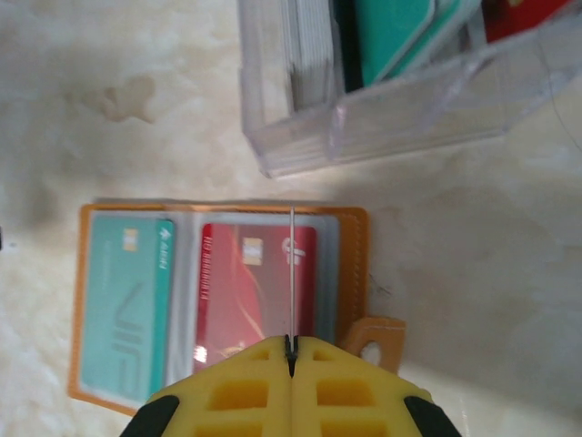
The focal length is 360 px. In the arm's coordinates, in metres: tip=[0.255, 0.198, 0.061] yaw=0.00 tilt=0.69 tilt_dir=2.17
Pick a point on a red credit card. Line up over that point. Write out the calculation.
Red credit card: pixel (245, 293)
Where the gripper would land: (341, 329)
Gap right in the image ≈ -0.039 m
Gap up in the image ≈ 0.012 m
Image right, in the arm's axes = (cos(yaw), sin(yaw)) = (cos(0.00), sin(0.00)) = (1.000, 0.000)
Image up, in the arm's axes = (-sin(yaw), cos(yaw)) = (0.000, 1.000)
Move = gap right × image right + gap up × image up = -0.039 × (1.000, 0.000) + 0.012 × (0.000, 1.000) = (-0.039, 0.012) m
Target = tip + move = (0.255, 0.198) + (-0.039, 0.012) = (0.216, 0.210) m
Distance to move = √((-0.039)² + 0.012²) = 0.041 m
Lined up to begin with (within 0.02 m)? 0.041 ≥ 0.02, so no
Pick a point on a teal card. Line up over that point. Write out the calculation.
Teal card: pixel (128, 289)
Where the gripper would land: (341, 329)
Gap right in the image ≈ -0.105 m
Gap up in the image ≈ 0.012 m
Image right, in the arm's axes = (cos(yaw), sin(yaw)) = (cos(0.00), sin(0.00)) = (1.000, 0.000)
Image up, in the arm's axes = (-sin(yaw), cos(yaw)) = (0.000, 1.000)
Move = gap right × image right + gap up × image up = -0.105 × (1.000, 0.000) + 0.012 × (0.000, 1.000) = (-0.105, 0.012) m
Target = tip + move = (0.255, 0.198) + (-0.105, 0.012) = (0.150, 0.210) m
Distance to move = √((-0.105)² + 0.012²) = 0.106 m
Lined up to begin with (within 0.02 m)? 0.106 ≥ 0.02, so no
